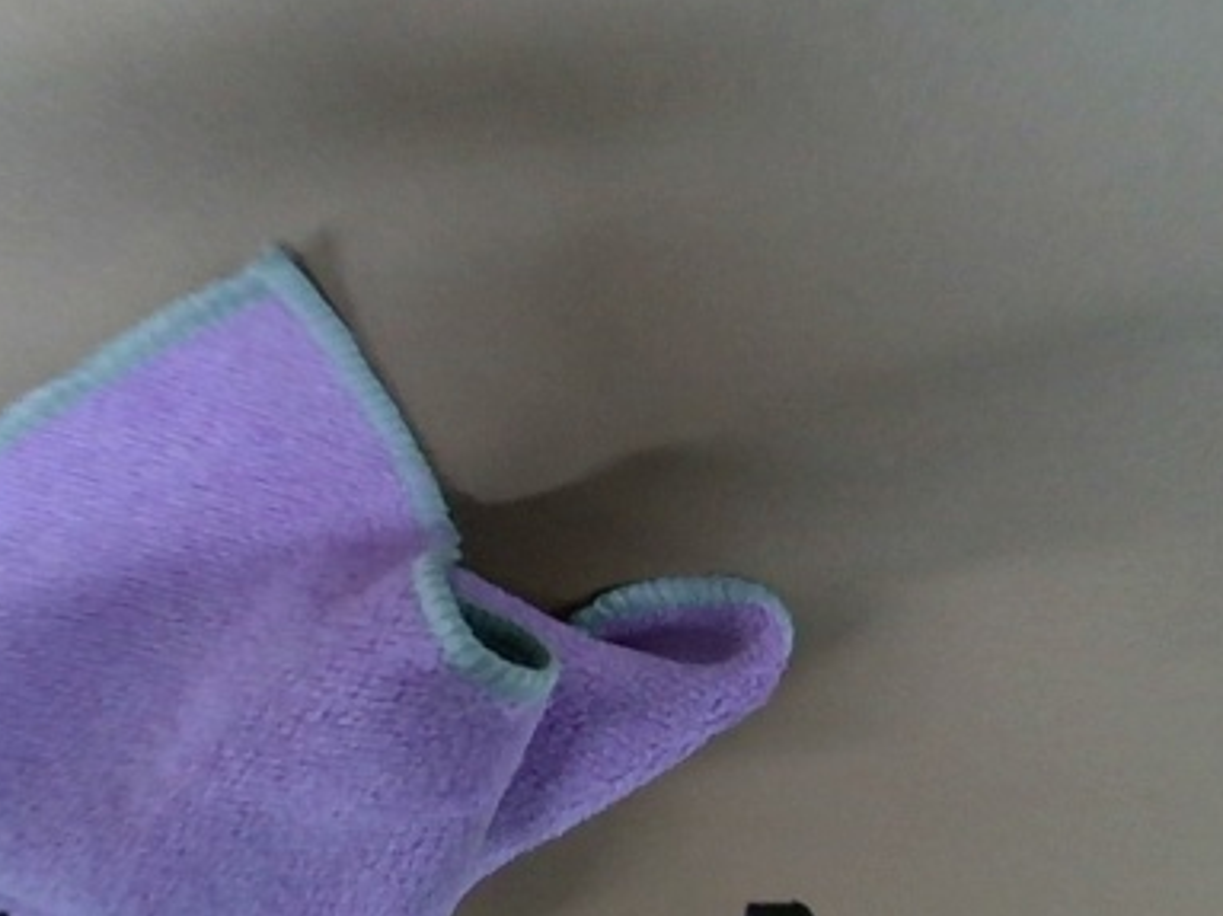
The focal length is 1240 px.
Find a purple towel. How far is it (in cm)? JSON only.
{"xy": [158, 684], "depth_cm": 22.4}
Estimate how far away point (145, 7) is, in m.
0.192
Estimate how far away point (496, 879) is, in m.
0.253
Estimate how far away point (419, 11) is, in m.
0.186
